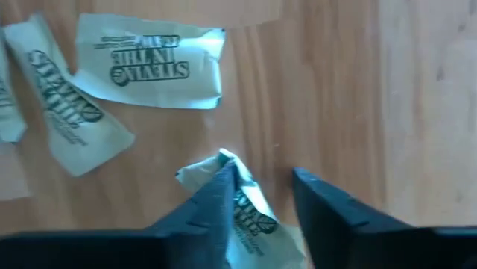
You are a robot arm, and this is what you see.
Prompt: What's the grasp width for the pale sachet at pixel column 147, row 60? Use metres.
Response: approximately 0.030 metres

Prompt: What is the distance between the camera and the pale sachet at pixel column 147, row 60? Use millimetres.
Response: approximately 85 millimetres

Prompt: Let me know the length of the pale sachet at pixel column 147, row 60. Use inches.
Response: approximately 2.0 inches

